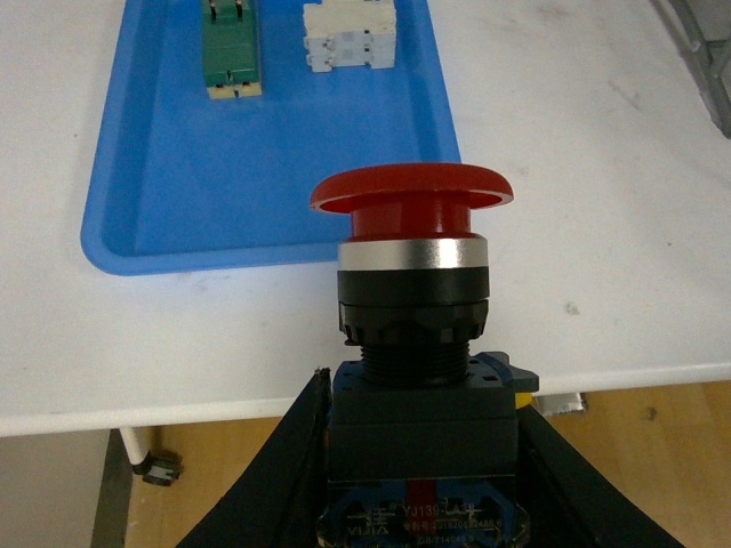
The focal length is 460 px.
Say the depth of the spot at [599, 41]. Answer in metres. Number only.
0.426
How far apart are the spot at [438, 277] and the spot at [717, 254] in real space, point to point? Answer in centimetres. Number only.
35.7
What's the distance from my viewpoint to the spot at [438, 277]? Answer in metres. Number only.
0.078
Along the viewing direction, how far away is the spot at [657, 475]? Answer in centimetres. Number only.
92.5
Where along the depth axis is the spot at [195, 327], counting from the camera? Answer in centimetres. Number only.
30.9
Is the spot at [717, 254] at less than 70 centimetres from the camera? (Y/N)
Y
